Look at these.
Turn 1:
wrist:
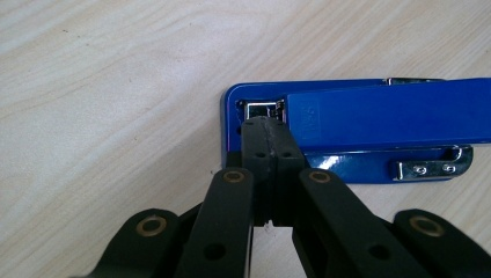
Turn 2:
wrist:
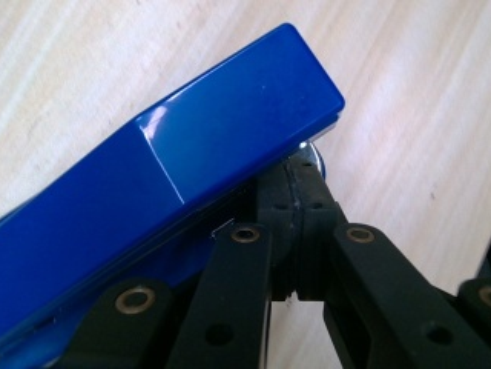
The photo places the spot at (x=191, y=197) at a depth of 9 cm.
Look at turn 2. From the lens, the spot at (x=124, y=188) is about 8 cm away.
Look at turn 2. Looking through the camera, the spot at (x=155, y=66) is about 13 cm away.
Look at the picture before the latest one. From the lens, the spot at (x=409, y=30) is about 16 cm away.
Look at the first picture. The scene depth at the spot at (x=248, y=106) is 11 cm.
